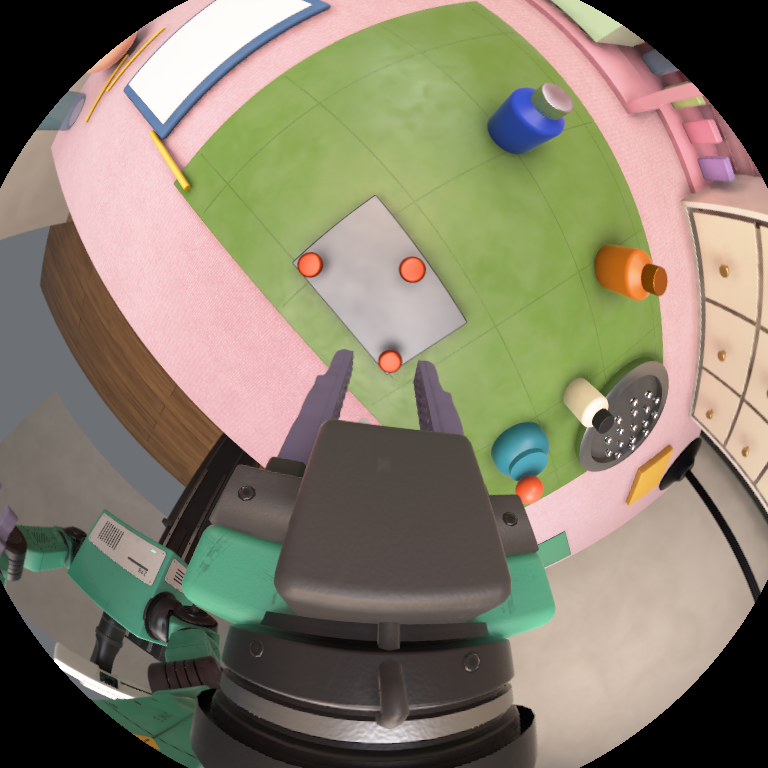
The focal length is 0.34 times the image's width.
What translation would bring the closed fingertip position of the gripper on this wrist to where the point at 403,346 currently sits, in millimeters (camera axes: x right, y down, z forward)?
(23, -33, 138)

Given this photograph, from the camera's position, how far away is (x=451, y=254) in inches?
10.38

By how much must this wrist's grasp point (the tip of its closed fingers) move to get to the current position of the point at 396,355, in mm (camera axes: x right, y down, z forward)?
(14, -21, 121)

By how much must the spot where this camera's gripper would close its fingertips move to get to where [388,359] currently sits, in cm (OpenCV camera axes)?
(0.5, -1.6, 12.3)

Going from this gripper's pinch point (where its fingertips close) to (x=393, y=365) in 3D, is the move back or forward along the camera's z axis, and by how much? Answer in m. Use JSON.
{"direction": "forward", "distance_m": 0.127}

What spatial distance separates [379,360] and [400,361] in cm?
2.4

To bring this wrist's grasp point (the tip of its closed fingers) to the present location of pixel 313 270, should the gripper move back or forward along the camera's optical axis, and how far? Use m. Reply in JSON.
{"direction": "forward", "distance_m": 0.075}

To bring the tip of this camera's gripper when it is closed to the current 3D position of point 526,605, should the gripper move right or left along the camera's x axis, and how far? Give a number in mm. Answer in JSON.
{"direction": "right", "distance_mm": 30}

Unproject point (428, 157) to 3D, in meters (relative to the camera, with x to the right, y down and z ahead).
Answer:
(0.049, -0.250, 0.207)

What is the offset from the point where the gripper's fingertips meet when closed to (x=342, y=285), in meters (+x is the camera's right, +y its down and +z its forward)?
(-0.046, -0.098, 0.104)

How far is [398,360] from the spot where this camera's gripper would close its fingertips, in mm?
125

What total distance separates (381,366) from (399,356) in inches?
0.93

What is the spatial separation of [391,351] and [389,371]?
0.024m

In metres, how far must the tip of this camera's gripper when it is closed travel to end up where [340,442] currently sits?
0.126

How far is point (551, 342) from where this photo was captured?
31.0 centimetres

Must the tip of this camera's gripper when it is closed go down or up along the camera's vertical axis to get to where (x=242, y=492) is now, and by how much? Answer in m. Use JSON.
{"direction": "down", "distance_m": 0.038}

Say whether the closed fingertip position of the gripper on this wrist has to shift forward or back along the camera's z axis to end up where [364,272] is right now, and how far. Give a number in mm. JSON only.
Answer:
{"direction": "forward", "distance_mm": 96}

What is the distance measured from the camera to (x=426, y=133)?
0.191 metres

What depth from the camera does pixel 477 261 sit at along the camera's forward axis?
266 millimetres

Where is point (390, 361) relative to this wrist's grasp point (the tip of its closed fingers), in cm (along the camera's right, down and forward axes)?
(0.7, -1.4, 12.4)
